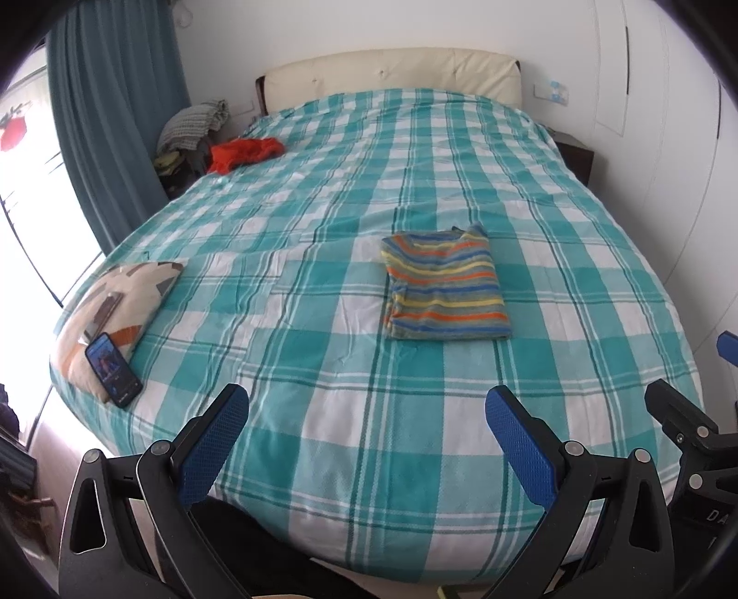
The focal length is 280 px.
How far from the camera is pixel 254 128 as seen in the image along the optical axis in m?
1.496

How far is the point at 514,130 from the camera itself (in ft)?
3.510

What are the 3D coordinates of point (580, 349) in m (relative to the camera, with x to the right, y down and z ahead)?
(0.327, 0.069, 0.338)

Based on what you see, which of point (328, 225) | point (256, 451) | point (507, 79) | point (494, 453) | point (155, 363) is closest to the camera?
point (494, 453)

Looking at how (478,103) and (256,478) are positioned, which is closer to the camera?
(256,478)

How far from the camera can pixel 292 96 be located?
140.7 centimetres

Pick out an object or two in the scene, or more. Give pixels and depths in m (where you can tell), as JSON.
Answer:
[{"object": "teal checked cover", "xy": [350, 414], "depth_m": 0.332}, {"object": "crumpled red garment", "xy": [244, 152], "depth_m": 1.152}, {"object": "folded striped shirt", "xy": [443, 286], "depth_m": 0.434}, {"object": "phone", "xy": [113, 368]}, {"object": "teal curtain", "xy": [115, 115]}, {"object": "patterned pillow", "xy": [124, 300], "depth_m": 0.471}]

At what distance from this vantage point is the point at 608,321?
35.4 centimetres

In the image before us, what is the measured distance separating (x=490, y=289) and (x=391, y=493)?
31.7 cm

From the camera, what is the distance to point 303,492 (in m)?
0.273

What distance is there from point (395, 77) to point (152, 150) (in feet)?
5.916

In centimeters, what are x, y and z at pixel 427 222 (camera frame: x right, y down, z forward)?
(13.2, -17.3, 57.3)

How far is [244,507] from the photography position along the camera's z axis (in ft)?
0.860

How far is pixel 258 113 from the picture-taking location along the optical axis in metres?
1.681

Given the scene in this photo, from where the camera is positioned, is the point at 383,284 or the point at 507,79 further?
the point at 507,79

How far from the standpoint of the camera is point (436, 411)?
319 millimetres

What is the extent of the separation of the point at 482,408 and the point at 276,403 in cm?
26.5

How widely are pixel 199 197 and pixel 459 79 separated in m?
1.475
